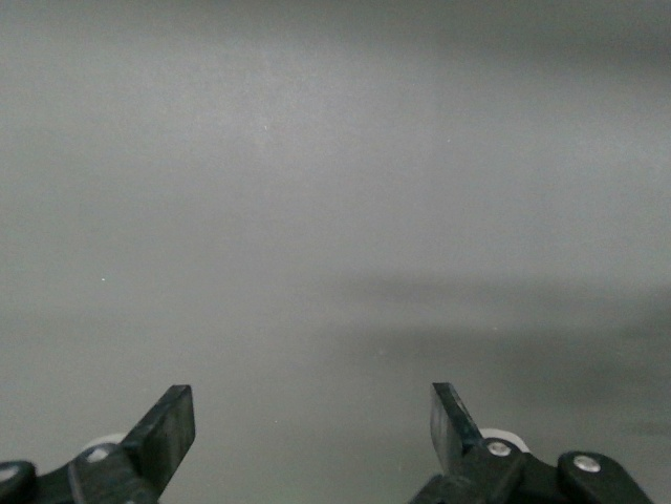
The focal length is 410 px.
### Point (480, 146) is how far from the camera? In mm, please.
503 mm

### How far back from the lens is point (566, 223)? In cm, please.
51.8 cm

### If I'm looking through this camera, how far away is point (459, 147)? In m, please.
0.503 m

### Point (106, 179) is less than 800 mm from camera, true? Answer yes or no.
yes

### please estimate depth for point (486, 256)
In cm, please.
52.7 cm

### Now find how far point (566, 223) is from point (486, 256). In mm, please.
109 mm

